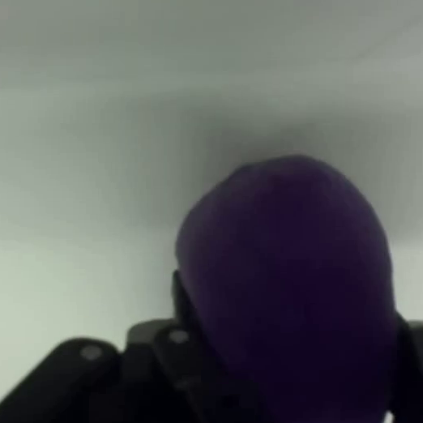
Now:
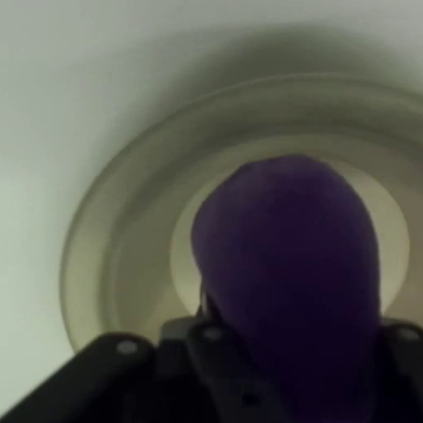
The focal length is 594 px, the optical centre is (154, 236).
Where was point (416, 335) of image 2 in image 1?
on the gripper
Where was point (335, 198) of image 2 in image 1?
moved
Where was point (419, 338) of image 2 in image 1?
on the gripper
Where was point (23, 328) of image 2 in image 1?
out of view
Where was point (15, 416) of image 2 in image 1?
on the gripper
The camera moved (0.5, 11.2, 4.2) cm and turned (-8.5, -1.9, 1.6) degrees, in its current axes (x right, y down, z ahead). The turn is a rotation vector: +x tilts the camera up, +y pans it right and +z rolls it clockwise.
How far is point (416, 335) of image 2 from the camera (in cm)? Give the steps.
Same point in image 1: it moves with the camera, so can't triangulate
Depth ≈ 12.6 cm
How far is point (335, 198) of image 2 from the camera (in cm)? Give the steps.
Same point in image 1: it moved, so can't triangulate
Depth ≈ 14.7 cm
